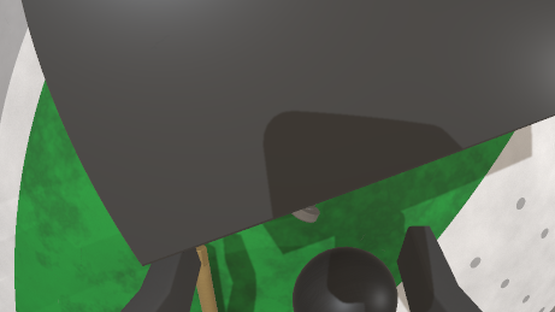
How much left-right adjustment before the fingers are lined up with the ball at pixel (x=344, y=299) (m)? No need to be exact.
0.02m right.
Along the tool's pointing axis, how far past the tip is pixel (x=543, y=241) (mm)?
57mm.
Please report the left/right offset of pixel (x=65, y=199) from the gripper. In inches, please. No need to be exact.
5in left.
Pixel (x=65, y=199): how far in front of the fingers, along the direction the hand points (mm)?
34mm.
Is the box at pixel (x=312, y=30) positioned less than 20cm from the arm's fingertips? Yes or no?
Yes.
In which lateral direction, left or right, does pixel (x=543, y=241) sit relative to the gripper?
Right.
